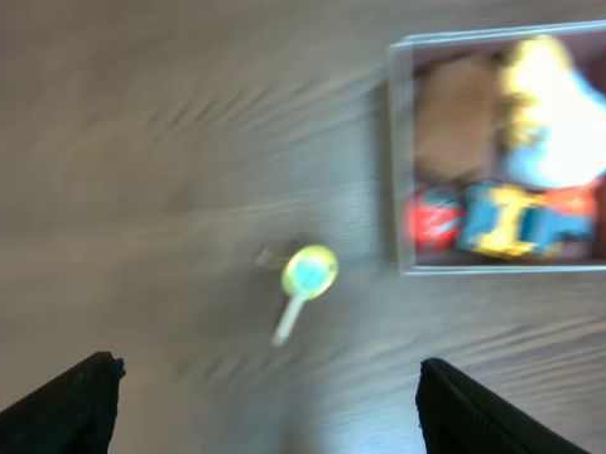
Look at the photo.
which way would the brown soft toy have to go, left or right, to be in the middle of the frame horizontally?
left
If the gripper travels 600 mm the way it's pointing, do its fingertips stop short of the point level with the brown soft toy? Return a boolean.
false
